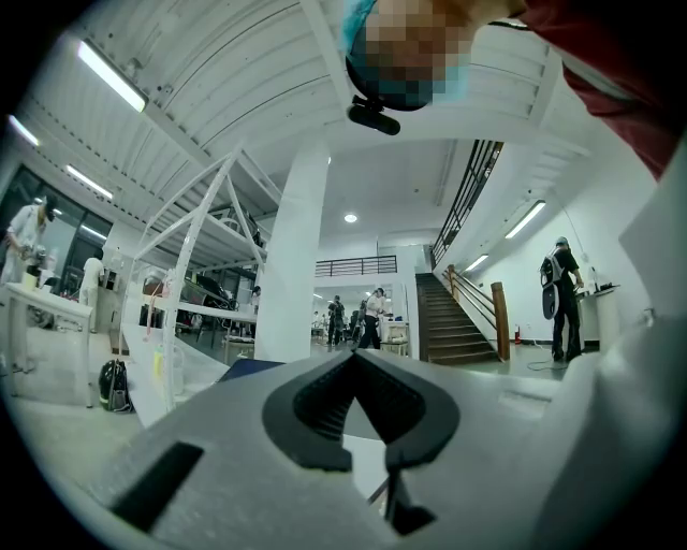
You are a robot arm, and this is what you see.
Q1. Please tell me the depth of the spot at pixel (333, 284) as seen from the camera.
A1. 655 cm.

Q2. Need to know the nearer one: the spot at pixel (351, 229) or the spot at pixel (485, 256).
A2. The spot at pixel (485, 256).

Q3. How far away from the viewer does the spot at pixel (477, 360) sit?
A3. 184 cm.

